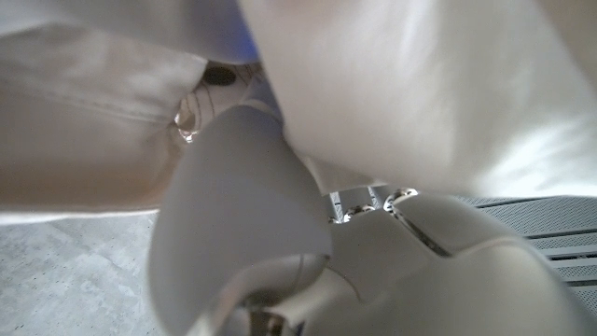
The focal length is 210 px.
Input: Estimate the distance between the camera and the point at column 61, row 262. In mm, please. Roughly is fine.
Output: 631 mm.
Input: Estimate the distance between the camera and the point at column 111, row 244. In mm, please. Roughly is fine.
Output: 769 mm.
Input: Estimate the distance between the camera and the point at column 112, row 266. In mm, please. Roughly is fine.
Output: 758 mm.
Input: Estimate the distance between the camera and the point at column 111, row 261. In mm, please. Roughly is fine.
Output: 758 mm.
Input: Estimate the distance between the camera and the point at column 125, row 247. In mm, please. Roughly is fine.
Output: 813 mm.
